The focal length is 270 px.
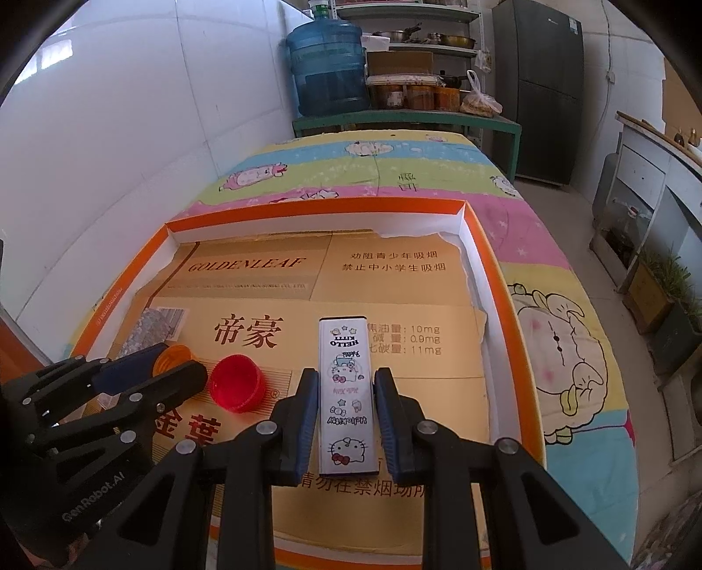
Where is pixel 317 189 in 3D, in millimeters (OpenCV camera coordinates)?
(-38, -142, 304)

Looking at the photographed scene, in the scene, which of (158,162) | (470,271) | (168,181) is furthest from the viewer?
(168,181)

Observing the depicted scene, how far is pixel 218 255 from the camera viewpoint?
0.753 ft

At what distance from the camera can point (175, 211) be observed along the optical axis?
0.36m

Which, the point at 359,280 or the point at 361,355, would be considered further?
the point at 359,280

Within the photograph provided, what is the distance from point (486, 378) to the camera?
12.6 cm

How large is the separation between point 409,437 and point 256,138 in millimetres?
741

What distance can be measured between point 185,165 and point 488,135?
88.11 inches

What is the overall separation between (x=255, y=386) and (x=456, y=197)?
0.890ft

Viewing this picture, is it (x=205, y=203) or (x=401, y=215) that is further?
(x=205, y=203)

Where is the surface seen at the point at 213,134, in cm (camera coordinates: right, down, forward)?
(-27.4, -34.8, 41.3)

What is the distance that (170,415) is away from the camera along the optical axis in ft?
0.41

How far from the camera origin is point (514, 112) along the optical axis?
3.863 feet

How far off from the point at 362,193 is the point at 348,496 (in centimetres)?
28.2

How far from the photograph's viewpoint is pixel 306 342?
0.15 metres

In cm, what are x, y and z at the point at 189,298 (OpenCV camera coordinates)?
(-12.4, -0.6, 18.5)

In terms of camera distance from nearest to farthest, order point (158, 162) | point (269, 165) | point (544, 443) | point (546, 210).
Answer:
point (544, 443) → point (158, 162) → point (269, 165) → point (546, 210)

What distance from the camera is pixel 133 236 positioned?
10.96 inches

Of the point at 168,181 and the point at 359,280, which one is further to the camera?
the point at 168,181

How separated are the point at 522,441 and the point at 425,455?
52mm

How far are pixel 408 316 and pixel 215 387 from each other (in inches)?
4.57

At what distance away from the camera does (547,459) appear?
0.299 ft

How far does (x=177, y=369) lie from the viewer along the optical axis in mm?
116
